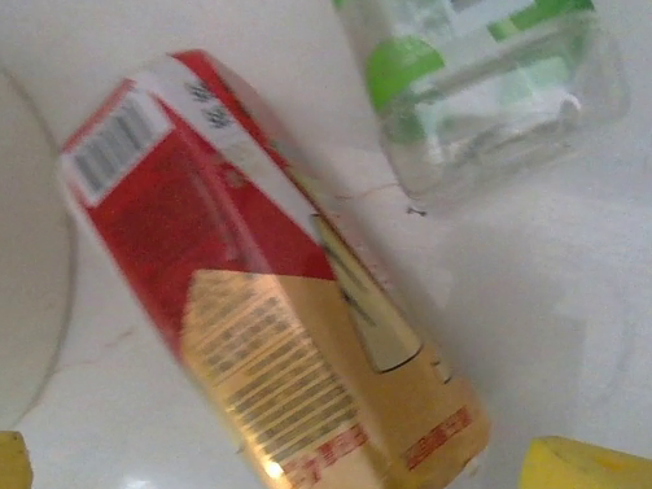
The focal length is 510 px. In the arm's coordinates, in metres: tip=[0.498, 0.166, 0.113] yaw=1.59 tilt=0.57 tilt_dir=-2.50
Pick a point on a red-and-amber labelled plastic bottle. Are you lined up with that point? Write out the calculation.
Red-and-amber labelled plastic bottle: at (270, 353)
Where the gripper would land: (319, 411)
Error right in the image ≈ -0.013 m
Error up in the image ≈ 0.014 m
Image right, in the arm's axes = (cos(yaw), sin(yaw)) = (cos(1.59), sin(1.59)) = (-0.019, 1.000)
Image up, in the arm's axes = (-sin(yaw), cos(yaw)) = (-1.000, -0.019)
Move = error right × image right + error up × image up = -0.013 × (-0.019, 1.000) + 0.014 × (-1.000, -0.019) = (-0.014, -0.013) m
New position = tip + move = (0.498, 0.166) + (-0.014, -0.013) = (0.484, 0.153) m
Distance to move = √((-0.014)² + (-0.013)²) = 0.019 m
Lined up (within 0.02 m)? 0.019 < 0.02, so yes
